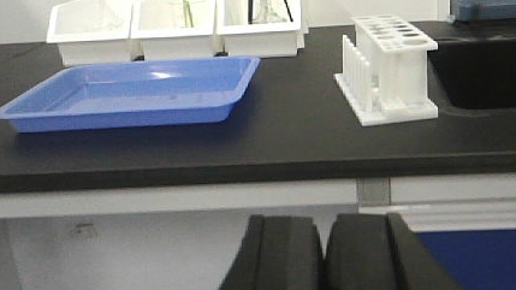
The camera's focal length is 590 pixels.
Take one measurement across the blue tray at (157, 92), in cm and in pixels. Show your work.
True size ≈ 32.7 cm
Edge pixels: (11, 101), (246, 87)
Apparent size = sqrt((246 - 11)^2 + (101 - 87)^2) = 235 px
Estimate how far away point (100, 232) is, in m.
1.121
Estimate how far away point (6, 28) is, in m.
1.399
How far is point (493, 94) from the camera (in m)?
1.158
